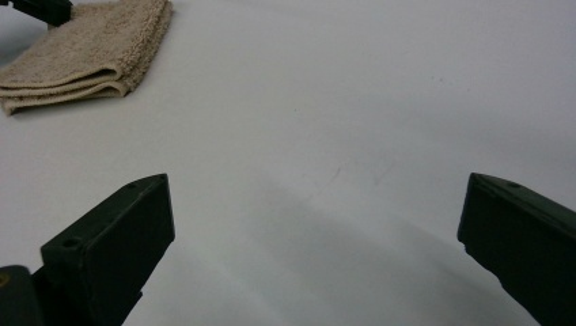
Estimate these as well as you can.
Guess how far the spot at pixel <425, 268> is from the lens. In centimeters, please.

11.1 cm.

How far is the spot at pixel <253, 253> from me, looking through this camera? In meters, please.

0.128 m.

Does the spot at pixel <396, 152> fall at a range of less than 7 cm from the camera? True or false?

False.

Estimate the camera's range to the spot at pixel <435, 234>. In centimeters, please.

11.7 cm.

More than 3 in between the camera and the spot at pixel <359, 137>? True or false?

True.

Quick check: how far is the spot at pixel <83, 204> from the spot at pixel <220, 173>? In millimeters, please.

81 mm.

